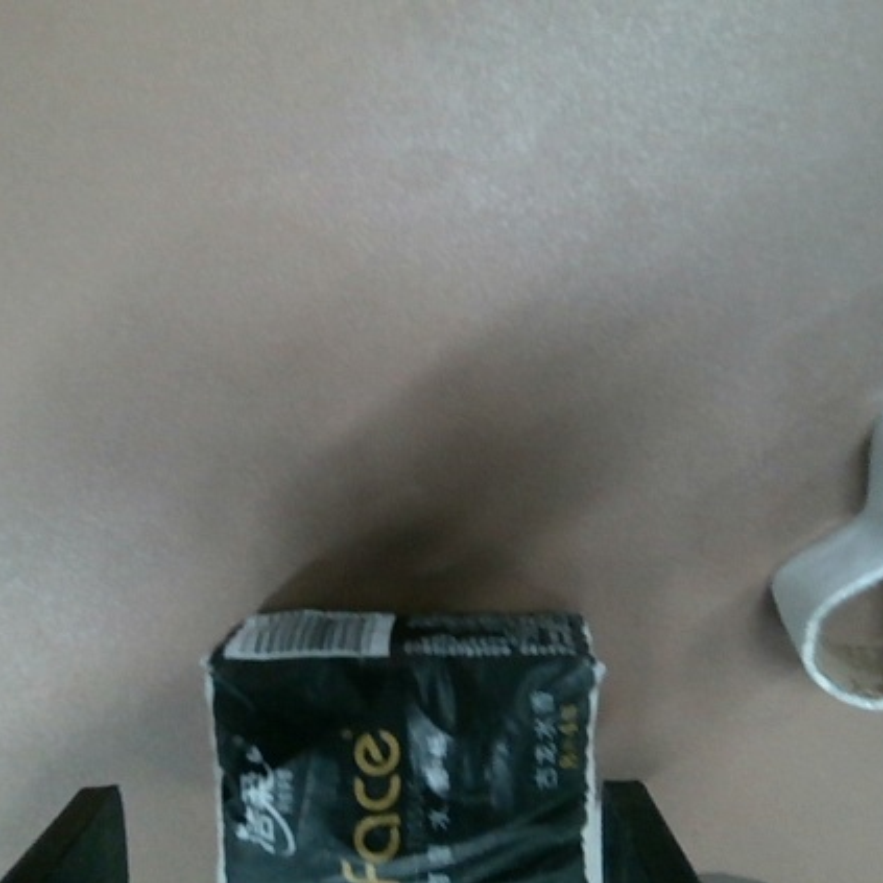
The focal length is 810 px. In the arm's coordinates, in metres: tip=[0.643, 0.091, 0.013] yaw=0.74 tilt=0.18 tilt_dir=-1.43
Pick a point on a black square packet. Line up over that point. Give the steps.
Black square packet: pixel (403, 756)
Spot straight below the gripper: (365, 798)
Error right in the image: about 0.009 m
Error up in the image: about 0.017 m
Image right, in the arm's axes = (cos(yaw), sin(yaw)) = (cos(0.74), sin(0.74)) = (0.738, 0.674)
Image up, in the arm's axes = (-sin(yaw), cos(yaw)) = (-0.674, 0.738)
Move = error right * image right + error up * image up = 0.009 * (0.738, 0.674) + 0.017 * (-0.674, 0.738) = (-0.005, 0.019) m
New position = tip + move = (0.643, 0.091) + (-0.005, 0.019) = (0.638, 0.110) m
Length of the move = sqrt((-0.005)^2 + 0.019^2) = 0.01965 m
Lined up before the move (within 0.02 m)? 0.01965 < 0.02, so yes
